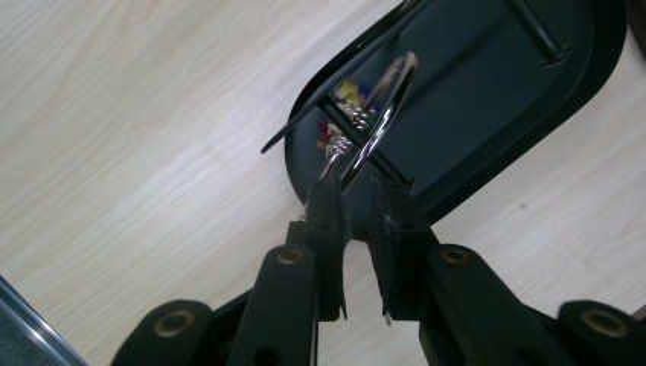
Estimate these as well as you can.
- What depth would a depth sensor at the camera report for the point at <168, 29> in millimeters? Leave out the unit.
= 274
- From this vantage point, how far off is the point at <8, 237> in millimeters? Leave out the unit.
= 294
- i need the depth for the point at <360, 343>
Report lengths in millimeters. Leave out the unit.
= 311
- Estimate how far from the lens the point at <415, 130> is. Report lengths in millimeters. Leave out the unit.
= 287
- please estimate depth for the point at <239, 25>
Report lengths in millimeters. Leave out the unit.
= 275
- Give me the depth of the point at <194, 343>. Report lengths in millimeters. Leave out the unit.
= 51
